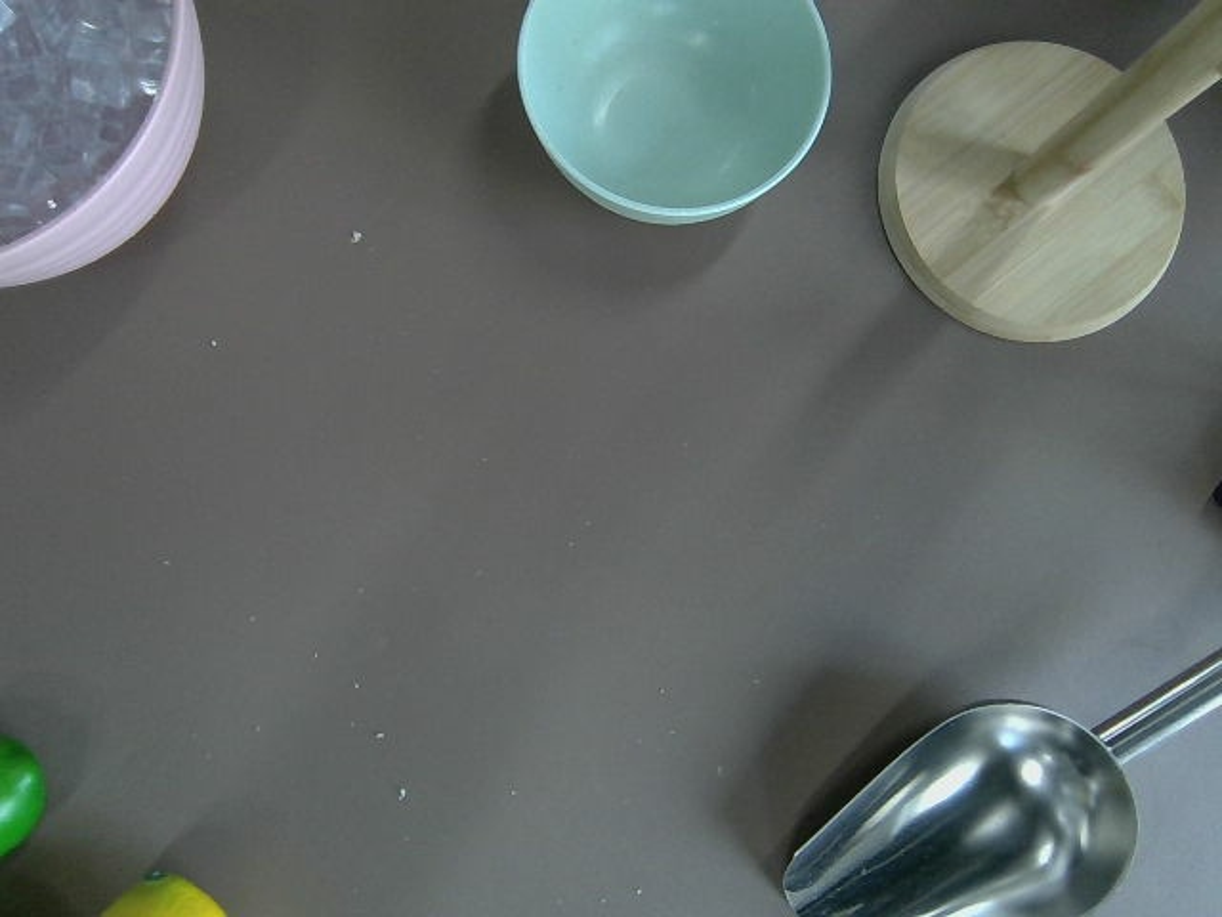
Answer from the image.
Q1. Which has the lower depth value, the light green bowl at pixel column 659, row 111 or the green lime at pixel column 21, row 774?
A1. Looks like the green lime.

